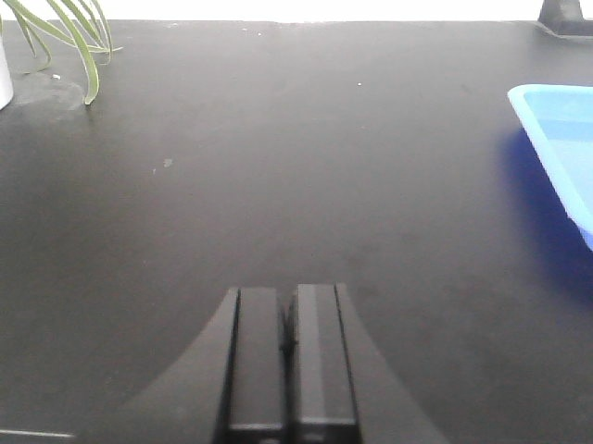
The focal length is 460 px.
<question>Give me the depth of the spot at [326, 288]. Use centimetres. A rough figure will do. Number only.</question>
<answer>11</answer>
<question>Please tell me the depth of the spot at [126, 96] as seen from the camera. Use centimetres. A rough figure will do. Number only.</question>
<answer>56</answer>
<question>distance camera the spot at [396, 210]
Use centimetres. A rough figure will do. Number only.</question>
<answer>37</answer>
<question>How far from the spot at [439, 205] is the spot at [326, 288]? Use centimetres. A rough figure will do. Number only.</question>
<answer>28</answer>
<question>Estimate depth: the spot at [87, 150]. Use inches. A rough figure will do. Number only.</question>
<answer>18</answer>
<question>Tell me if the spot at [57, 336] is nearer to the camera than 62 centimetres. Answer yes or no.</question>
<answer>Yes</answer>
